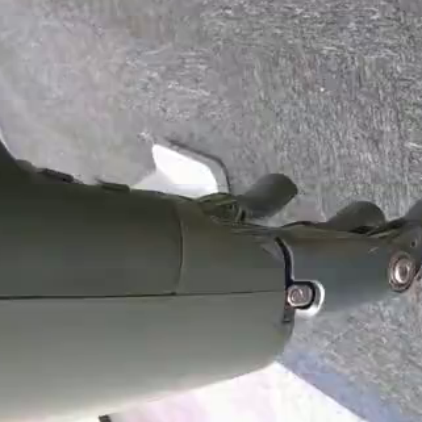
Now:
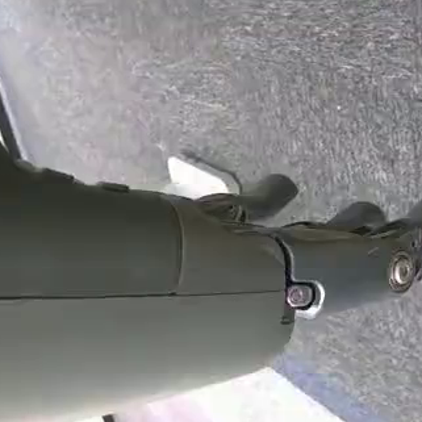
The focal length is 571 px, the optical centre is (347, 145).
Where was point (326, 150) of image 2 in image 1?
[311, 132]
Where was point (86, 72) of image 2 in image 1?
[65, 62]
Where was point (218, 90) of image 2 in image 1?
[201, 75]
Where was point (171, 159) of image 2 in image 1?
[155, 147]
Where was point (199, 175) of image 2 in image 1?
[184, 162]
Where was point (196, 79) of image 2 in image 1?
[178, 65]
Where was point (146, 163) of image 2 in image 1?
[130, 152]
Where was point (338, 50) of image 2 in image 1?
[320, 31]
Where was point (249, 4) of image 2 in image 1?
out of view
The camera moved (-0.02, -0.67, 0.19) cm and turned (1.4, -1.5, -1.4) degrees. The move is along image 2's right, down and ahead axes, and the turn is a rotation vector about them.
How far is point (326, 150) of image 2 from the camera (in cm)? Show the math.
Same point in image 1: (311, 132)
Lens distortion: small
Without the rotation = (311, 132) rotated by (-1.4, 1.5, 1.4) degrees = (326, 145)
Disparity in y = 145 - 150 = -5 px, too small to triangulate
Depth ≈ 95.3 cm
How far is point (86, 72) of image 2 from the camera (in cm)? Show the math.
Same point in image 1: (65, 62)
Lens distortion: small
Without the rotation = (65, 62) rotated by (-1.4, 1.5, 1.4) degrees = (86, 71)
Disparity in y = 71 - 72 = -1 px, too small to triangulate
Depth ≈ 164.6 cm
